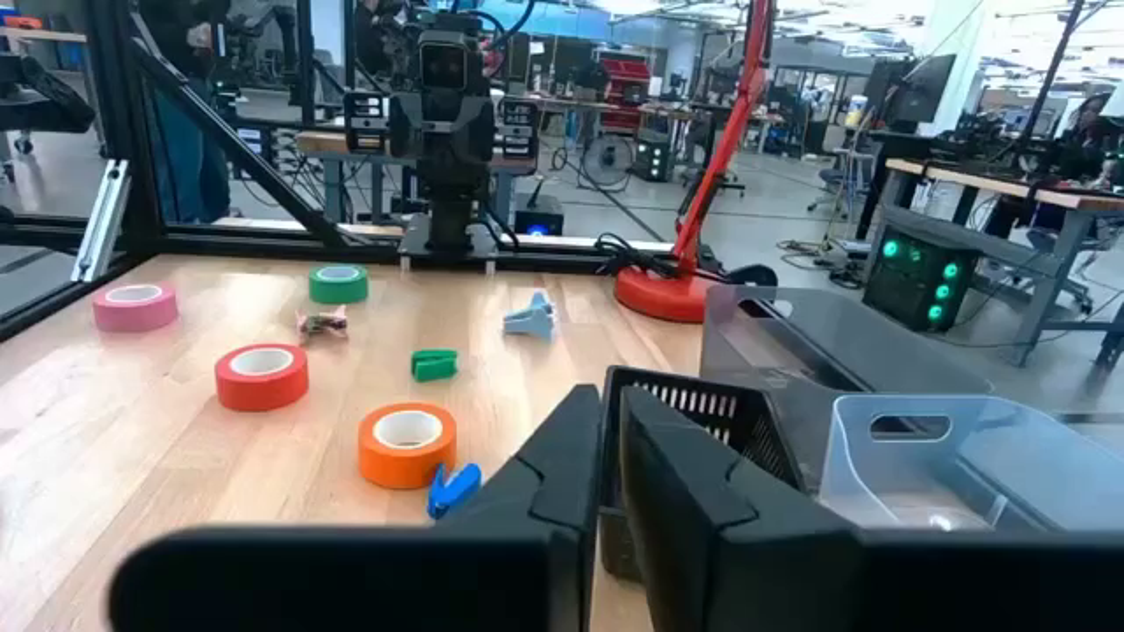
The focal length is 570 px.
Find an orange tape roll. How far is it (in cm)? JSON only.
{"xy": [408, 432], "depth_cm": 38.1}
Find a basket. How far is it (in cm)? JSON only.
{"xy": [727, 409], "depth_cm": 39.8}
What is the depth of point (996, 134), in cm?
310.5
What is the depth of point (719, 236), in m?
4.234
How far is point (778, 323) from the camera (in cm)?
61.6
